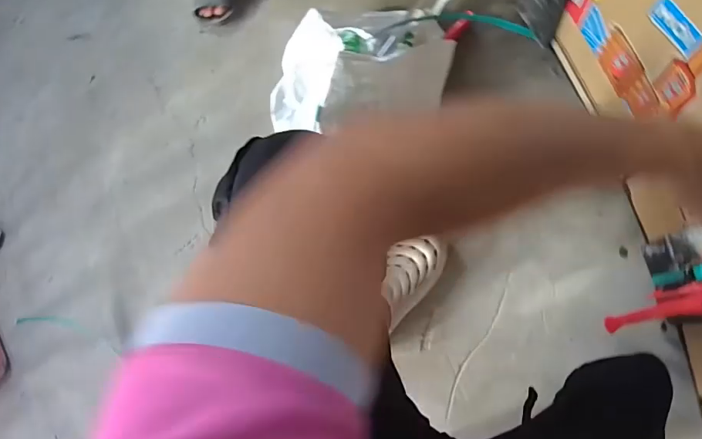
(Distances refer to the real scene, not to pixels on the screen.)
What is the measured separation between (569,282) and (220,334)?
0.73m

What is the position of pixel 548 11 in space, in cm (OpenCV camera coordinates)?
(34.2, -39.1, 75.0)

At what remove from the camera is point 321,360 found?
0.531 feet

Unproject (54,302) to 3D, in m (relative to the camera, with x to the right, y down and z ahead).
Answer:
(-0.662, 0.156, 0.890)

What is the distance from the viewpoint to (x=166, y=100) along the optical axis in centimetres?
97.4

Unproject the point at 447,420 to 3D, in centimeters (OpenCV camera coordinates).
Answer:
(16.2, 34.1, 74.3)

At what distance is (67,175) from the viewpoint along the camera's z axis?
98.4cm

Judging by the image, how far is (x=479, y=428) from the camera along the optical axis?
0.74 m

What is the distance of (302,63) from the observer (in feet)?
2.90

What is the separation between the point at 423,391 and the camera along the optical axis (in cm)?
75.2

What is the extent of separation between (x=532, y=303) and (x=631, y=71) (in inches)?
16.59

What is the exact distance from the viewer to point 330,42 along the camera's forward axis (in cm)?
84.7

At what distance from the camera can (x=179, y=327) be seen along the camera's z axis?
174 millimetres

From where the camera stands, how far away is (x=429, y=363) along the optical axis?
2.491 feet
